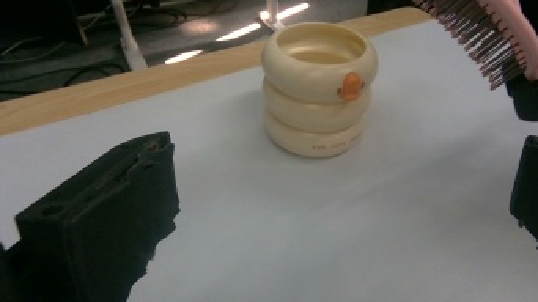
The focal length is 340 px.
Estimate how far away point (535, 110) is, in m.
0.184
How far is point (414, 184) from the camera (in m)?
0.312
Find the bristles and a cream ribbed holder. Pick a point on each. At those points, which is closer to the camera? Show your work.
Bristles: pixel (452, 10), depth: about 16.1 cm
Cream ribbed holder: pixel (320, 87), depth: about 26.9 cm
Compare the depths: 16.1 < 26.9
Answer: bristles
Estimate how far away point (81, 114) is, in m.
0.382
